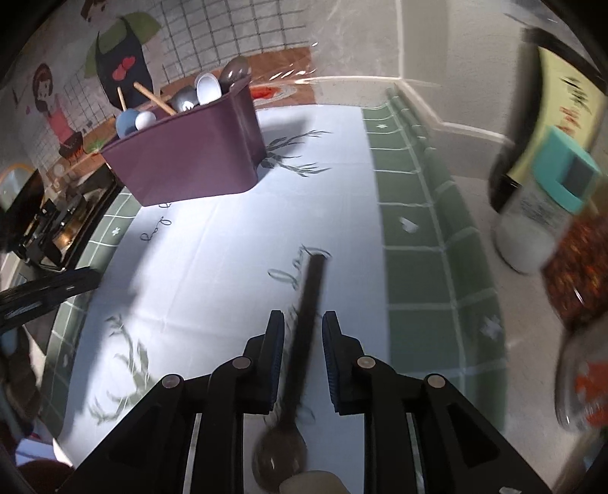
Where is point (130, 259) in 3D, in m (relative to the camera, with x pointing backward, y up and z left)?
(-0.208, -0.001, 0.191)

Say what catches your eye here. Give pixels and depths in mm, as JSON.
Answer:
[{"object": "dark brown spoon", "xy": [304, 323], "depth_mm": 147}]

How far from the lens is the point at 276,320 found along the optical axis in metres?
0.106

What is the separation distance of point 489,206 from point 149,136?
0.344 m

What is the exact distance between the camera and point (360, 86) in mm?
302

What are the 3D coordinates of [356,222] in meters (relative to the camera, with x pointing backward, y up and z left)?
(-0.188, 0.030, -0.044)

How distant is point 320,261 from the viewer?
0.172 meters

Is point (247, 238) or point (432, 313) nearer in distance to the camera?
point (432, 313)

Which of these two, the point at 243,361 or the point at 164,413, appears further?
the point at 243,361

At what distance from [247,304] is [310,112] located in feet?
1.078

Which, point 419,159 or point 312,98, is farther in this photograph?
point 312,98

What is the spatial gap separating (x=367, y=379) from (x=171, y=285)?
6.86 inches

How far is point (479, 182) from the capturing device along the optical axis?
199 millimetres

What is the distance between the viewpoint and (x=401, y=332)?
13.2 cm

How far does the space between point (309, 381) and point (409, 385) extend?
7.2 centimetres

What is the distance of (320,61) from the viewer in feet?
0.926

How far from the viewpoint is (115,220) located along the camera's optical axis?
254 millimetres

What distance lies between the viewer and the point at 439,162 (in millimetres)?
175
